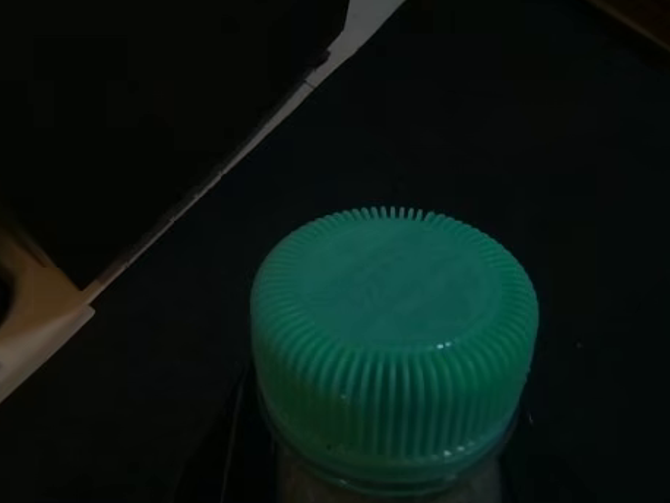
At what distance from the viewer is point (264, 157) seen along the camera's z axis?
0.639 meters

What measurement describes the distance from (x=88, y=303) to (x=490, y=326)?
22.35 inches

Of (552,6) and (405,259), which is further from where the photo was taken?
(552,6)

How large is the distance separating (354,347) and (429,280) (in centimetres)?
1.3

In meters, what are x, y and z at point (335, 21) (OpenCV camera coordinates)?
(0.000, -0.262, 0.669)

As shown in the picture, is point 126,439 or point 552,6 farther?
point 552,6

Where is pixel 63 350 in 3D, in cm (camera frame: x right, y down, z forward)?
(-25.6, 9.3, 55.1)

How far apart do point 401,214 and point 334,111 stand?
0.615m

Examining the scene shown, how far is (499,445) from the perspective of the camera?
0.068 metres

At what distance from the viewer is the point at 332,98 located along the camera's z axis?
26.83 inches

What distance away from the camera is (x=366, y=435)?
62 mm

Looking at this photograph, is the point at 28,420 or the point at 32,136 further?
the point at 28,420

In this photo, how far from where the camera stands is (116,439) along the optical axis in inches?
20.61

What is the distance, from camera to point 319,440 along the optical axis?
6.4 centimetres

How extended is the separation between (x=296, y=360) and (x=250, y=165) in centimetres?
58.6

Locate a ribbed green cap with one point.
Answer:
[395,339]

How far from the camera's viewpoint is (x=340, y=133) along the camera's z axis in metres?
0.663

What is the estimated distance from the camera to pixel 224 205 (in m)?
0.614
